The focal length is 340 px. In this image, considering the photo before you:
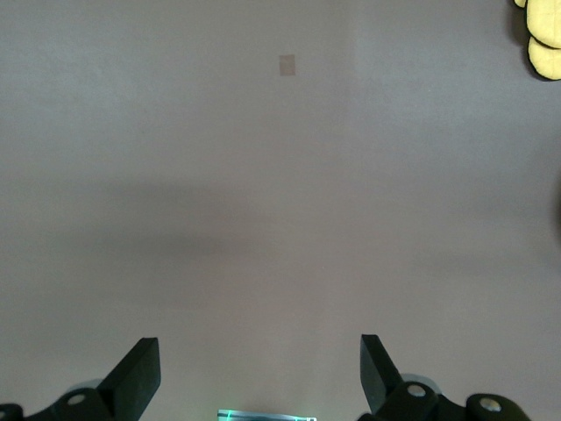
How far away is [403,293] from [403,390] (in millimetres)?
525

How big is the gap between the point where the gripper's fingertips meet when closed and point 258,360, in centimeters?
52.0

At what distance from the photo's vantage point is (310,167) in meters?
0.550

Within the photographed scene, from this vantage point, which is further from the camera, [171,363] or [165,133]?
[171,363]

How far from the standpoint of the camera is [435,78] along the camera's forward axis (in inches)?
20.14

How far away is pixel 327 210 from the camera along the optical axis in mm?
565

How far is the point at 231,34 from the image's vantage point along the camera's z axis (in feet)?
1.671

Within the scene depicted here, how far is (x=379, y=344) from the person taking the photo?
0.457ft

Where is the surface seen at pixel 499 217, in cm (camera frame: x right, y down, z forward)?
(35.7, 0.6, 55.7)

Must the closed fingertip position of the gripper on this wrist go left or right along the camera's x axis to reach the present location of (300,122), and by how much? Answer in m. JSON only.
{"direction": "right", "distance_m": 0.037}

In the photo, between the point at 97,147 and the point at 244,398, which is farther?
the point at 244,398

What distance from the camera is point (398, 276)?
0.588 m

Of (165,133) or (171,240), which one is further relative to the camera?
(171,240)

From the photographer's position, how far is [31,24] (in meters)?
0.519

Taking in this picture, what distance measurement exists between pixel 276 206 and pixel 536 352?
1.767 ft

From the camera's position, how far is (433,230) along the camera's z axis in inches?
22.28

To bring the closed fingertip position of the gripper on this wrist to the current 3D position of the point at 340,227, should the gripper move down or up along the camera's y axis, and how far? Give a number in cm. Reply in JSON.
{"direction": "up", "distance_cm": 4.0}

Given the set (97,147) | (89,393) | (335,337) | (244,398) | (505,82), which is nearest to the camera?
(89,393)

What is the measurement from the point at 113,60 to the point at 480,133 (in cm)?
58.5

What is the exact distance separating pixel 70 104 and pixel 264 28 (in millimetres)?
333

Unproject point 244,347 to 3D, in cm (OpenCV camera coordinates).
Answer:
(-7.3, 24.9, 63.3)

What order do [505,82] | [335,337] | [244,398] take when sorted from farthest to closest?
1. [244,398]
2. [335,337]
3. [505,82]

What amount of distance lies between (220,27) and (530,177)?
540 mm

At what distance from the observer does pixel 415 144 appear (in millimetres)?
535

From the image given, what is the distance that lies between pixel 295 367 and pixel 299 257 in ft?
0.728

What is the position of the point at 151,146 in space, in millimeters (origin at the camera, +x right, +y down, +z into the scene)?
(-216, -110, 554)

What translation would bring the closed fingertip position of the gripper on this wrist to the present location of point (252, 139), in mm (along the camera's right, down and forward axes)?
(-38, -181, 380)
